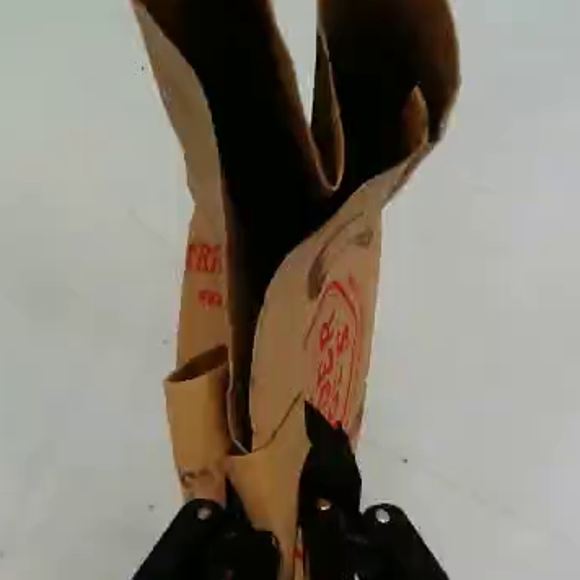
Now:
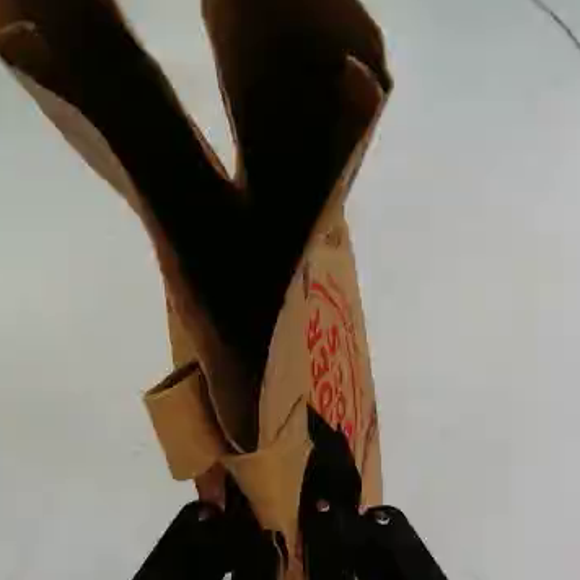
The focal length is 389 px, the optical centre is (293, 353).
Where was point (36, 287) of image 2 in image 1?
[51, 135]
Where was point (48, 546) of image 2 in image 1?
[75, 426]
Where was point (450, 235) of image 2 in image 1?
[562, 124]
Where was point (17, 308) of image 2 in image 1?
[30, 160]
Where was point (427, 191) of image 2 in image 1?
[546, 58]
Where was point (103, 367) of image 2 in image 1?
[130, 243]
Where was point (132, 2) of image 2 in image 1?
out of view
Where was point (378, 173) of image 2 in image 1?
[487, 24]
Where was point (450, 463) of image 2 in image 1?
[502, 397]
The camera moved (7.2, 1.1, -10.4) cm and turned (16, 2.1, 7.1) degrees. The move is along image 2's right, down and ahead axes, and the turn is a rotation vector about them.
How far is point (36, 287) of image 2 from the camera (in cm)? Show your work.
Match in image 1: (51, 135)
Lens distortion: small
Without the rotation = (51, 135) rotated by (-16, -2.1, -7.1) degrees = (38, 287)
Parallax in x = 38 − 36 = 2 px, too small to triangulate
Depth by eye ≈ 104.7 cm
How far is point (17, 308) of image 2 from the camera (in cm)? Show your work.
Match in image 1: (30, 160)
Lens distortion: small
Without the rotation = (30, 160) rotated by (-16, -2.1, -7.1) degrees = (17, 310)
Parallax in y = 310 − 308 = 2 px, too small to triangulate
Depth by eye ≈ 102.2 cm
